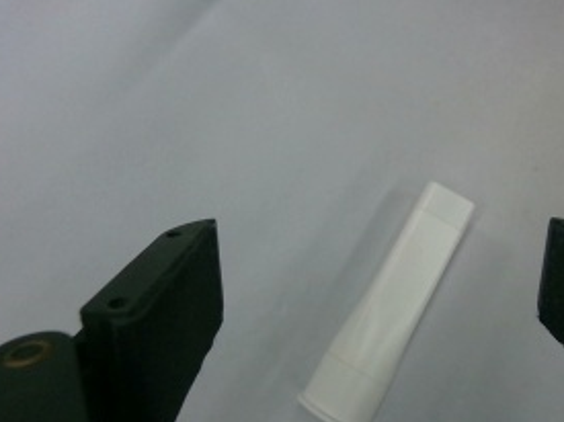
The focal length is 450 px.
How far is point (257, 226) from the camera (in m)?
0.173
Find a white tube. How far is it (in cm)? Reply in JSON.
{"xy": [341, 396], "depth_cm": 14.0}
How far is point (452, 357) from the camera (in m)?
0.166
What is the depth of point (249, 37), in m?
0.189
